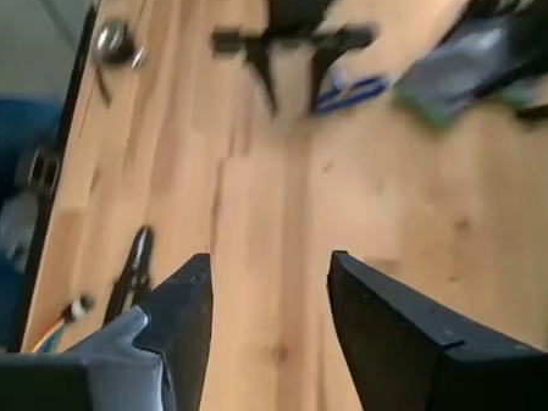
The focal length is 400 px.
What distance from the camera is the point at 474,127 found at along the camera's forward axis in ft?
1.617

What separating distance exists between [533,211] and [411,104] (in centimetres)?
18.1

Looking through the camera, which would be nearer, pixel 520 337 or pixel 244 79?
pixel 520 337

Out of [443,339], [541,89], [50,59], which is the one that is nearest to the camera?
[443,339]

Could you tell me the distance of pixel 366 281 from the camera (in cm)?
8.7

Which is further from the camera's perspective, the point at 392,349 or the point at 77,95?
the point at 77,95

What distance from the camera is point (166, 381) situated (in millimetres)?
60

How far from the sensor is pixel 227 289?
1.510 ft

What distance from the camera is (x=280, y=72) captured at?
0.547 metres

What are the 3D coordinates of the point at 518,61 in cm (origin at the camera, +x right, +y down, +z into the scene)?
(27.8, -16.5, 47.7)

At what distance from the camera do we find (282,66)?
54.9 centimetres

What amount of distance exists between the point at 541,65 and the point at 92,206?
22.48 inches

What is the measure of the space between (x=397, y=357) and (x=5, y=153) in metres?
0.914

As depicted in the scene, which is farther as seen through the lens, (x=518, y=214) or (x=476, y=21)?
(x=476, y=21)

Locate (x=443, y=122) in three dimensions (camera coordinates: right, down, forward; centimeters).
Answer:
(19.3, -9.5, 47.2)

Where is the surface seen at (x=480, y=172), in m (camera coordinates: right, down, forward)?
(0.234, -0.038, 0.475)

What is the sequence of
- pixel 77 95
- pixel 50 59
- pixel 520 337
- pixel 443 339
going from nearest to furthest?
pixel 443 339, pixel 520 337, pixel 77 95, pixel 50 59

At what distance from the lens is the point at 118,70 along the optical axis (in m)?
0.579

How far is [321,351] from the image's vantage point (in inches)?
16.96

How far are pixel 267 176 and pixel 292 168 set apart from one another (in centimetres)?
3.2

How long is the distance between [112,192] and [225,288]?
0.670 ft

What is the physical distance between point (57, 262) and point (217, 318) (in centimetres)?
22.7

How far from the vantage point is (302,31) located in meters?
0.431
